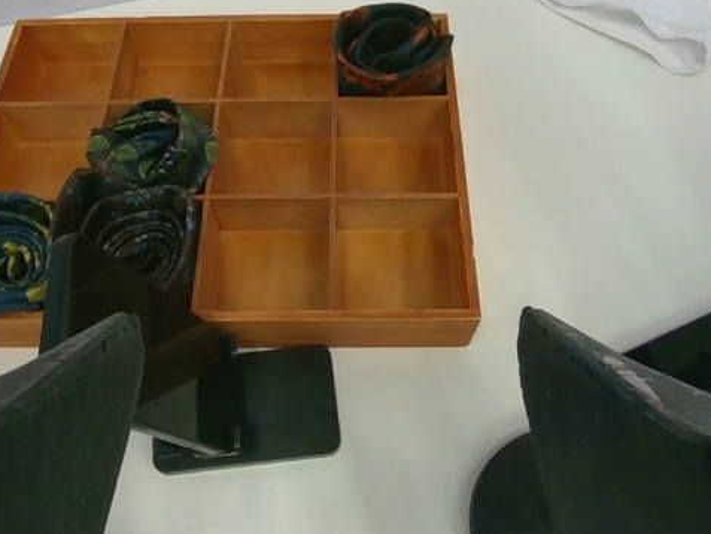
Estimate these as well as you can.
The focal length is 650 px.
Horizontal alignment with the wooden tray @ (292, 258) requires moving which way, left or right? Left
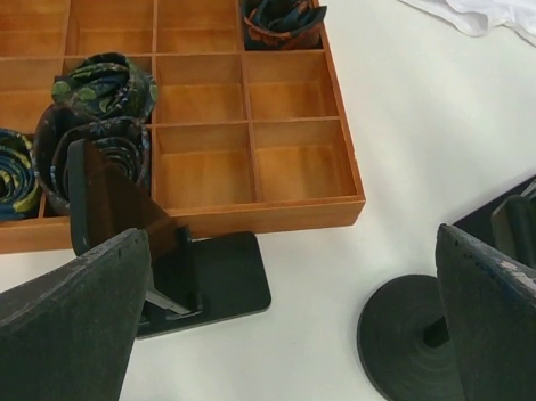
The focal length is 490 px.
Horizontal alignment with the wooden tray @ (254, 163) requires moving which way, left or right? Left
